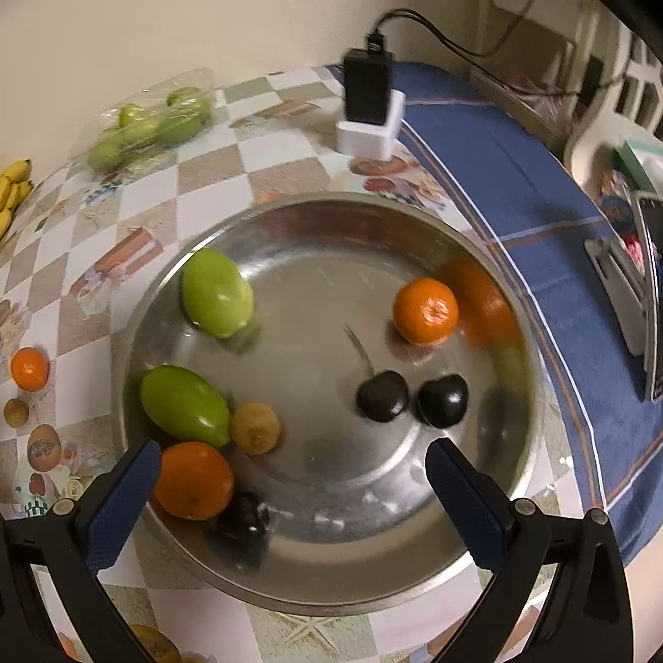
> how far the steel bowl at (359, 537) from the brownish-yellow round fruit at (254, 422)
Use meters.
0.085 metres.
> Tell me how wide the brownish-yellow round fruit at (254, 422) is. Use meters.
0.025 metres.
